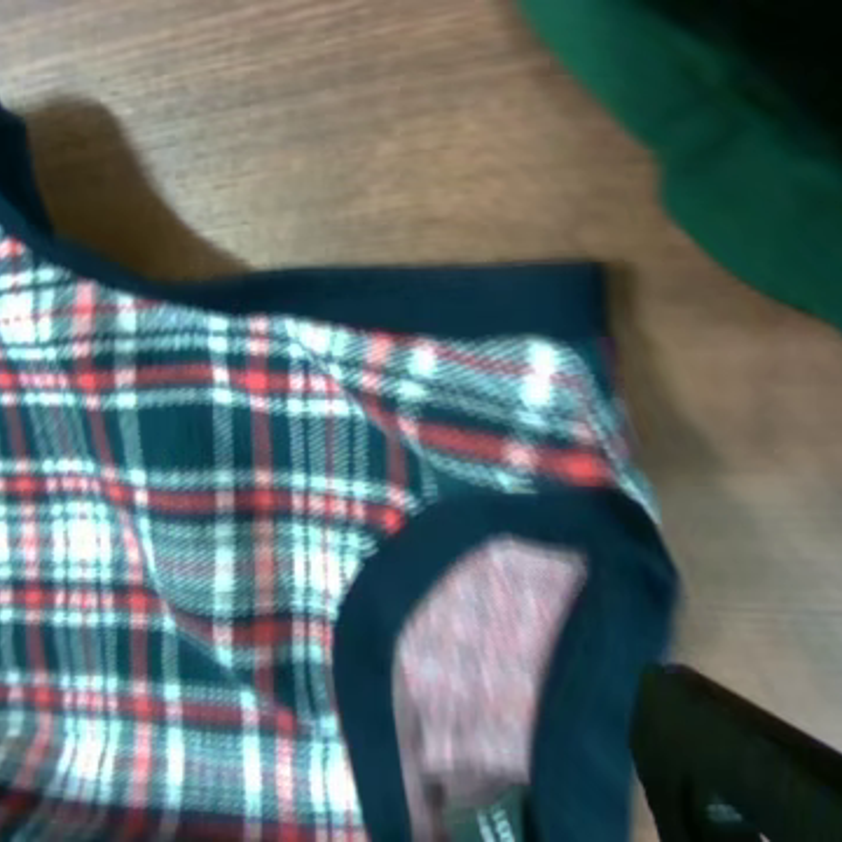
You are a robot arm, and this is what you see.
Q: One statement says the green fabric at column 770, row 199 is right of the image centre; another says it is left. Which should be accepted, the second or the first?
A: the first
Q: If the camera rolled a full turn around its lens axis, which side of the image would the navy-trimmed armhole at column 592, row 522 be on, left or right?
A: right
